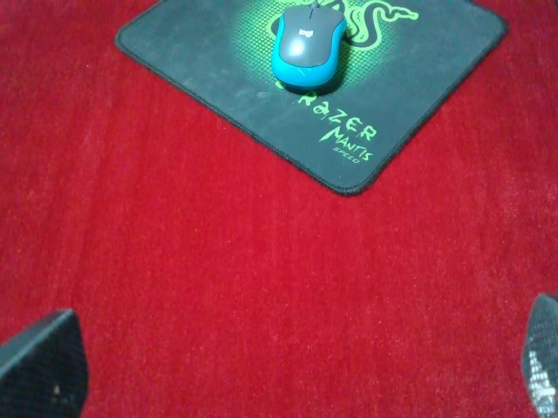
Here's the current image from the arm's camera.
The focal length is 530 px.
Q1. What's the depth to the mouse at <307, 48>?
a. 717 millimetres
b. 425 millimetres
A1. b

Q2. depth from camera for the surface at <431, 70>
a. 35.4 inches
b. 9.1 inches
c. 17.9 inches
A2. c

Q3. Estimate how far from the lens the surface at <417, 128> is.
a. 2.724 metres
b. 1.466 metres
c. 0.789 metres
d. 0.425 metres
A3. d

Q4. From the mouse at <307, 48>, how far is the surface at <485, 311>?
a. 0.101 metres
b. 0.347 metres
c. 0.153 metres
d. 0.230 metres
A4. b

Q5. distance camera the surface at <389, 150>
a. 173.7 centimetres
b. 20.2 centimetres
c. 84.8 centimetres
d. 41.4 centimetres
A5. d

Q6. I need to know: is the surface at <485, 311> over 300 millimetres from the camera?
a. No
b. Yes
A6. a

